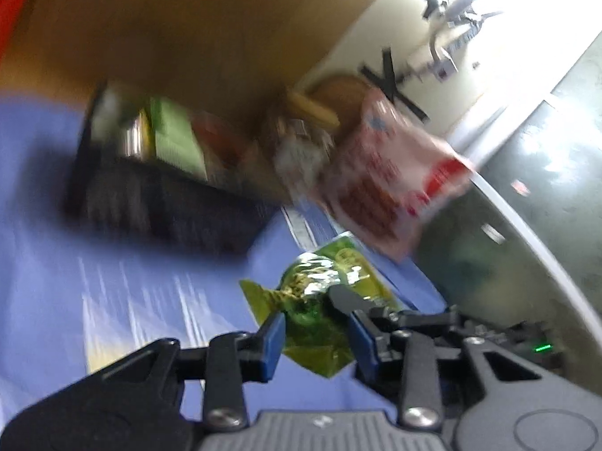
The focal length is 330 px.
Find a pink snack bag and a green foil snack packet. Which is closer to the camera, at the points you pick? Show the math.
Pink snack bag: at (386, 182), depth ≈ 52.5 cm
Green foil snack packet: at (317, 344), depth ≈ 14.4 cm
Comparison: 14.4 < 52.5
Closer to the camera: green foil snack packet
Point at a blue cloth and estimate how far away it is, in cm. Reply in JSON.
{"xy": [53, 298], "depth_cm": 15.9}
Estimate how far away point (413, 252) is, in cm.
75.7
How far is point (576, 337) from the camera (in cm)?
48.6
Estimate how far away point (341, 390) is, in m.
0.281
